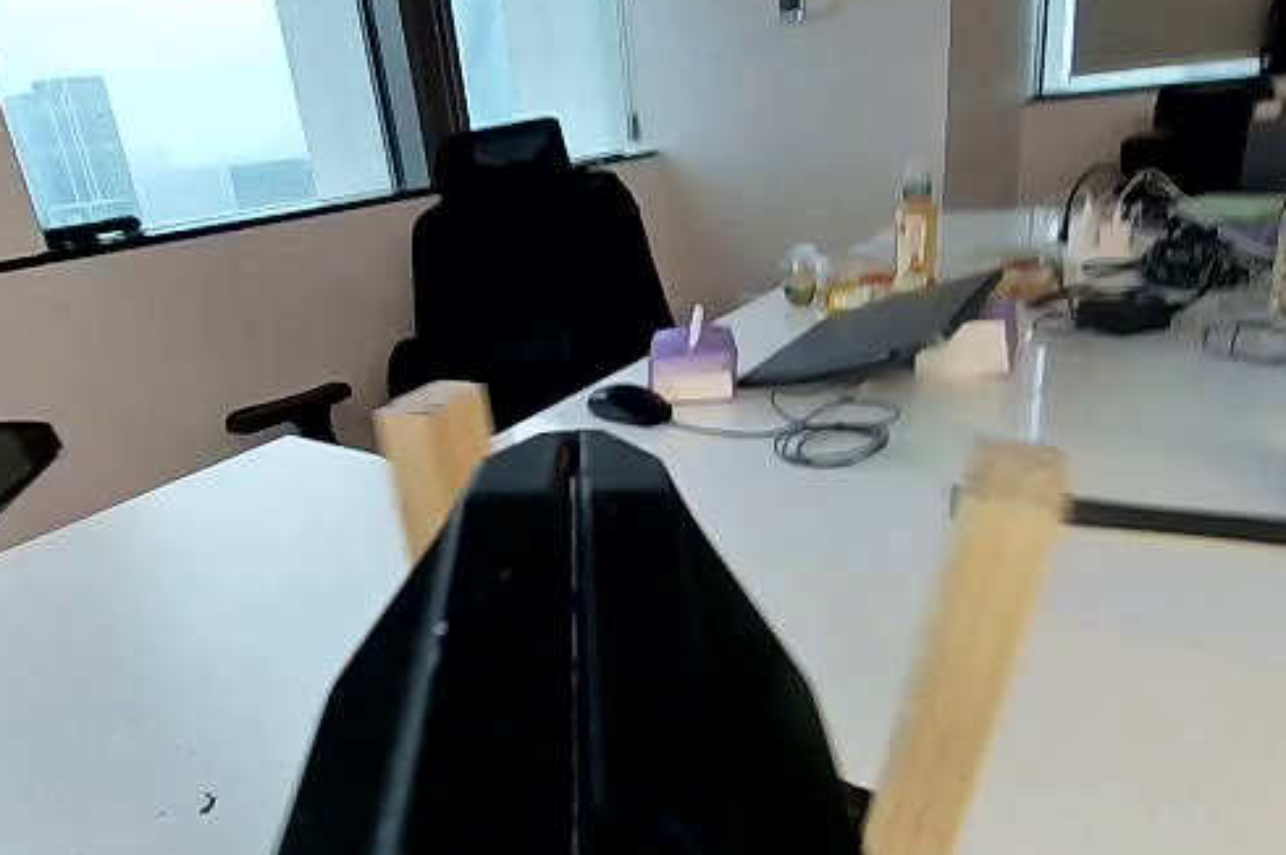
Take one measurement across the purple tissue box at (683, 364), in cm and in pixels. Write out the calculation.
Real size ≈ 9.7 cm
Edges: (649, 364), (736, 364)
Size in the image = 736 - 649 = 87 px
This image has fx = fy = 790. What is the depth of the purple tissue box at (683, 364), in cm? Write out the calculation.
Depth = focal length · real size / size in the image = 790 · 9.7 / 87 = 88.1 cm
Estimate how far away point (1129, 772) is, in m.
0.366
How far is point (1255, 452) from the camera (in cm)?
63.4
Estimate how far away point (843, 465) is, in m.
0.700
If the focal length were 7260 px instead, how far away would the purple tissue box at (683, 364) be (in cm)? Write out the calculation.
Depth = focal length · real size / size in the image = 7260 · 9.7 / 87 = 809.4 cm
